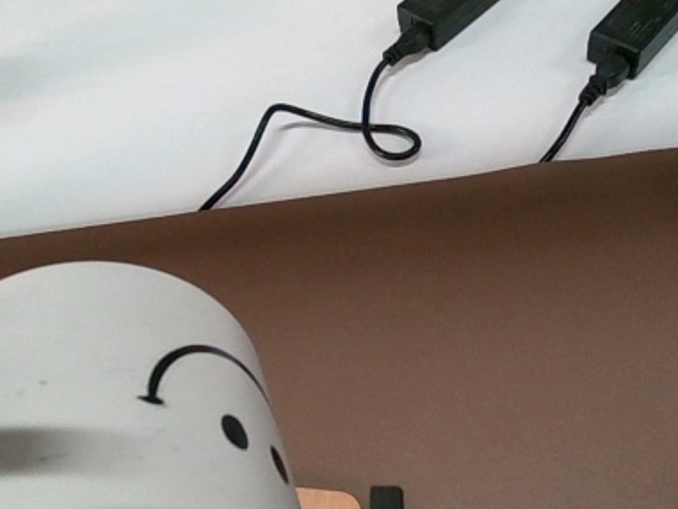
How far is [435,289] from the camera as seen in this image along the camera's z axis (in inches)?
18.10

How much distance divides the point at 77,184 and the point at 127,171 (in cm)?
4.4

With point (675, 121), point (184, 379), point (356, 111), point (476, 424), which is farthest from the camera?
point (356, 111)

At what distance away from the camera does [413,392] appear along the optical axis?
42.2 centimetres

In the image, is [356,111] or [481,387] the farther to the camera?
[356,111]

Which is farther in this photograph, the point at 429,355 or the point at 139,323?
the point at 429,355

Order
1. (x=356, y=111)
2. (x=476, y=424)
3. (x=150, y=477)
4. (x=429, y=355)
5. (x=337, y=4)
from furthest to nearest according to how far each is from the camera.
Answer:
(x=337, y=4), (x=356, y=111), (x=429, y=355), (x=476, y=424), (x=150, y=477)

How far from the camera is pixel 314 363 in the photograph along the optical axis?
44.6 cm

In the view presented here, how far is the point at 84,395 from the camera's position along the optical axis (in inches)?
5.55

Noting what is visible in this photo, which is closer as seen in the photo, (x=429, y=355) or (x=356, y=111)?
(x=429, y=355)

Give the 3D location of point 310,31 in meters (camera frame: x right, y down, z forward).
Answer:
(-0.026, -0.206, 0.642)

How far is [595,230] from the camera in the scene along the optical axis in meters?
0.462

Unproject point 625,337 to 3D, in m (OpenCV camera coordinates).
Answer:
(0.178, 0.051, 0.417)

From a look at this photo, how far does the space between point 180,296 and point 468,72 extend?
1.495 ft

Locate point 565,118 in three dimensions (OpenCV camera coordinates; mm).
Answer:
(177, -106, 532)

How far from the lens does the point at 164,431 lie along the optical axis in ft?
0.456

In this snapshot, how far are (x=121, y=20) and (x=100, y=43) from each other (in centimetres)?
3.6

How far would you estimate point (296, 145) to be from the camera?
56.7 centimetres

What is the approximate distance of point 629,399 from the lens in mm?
396

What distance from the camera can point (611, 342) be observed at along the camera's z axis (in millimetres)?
416

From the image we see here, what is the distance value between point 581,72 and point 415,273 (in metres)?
0.234

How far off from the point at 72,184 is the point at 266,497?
1.660 ft

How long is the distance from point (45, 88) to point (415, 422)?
484 mm
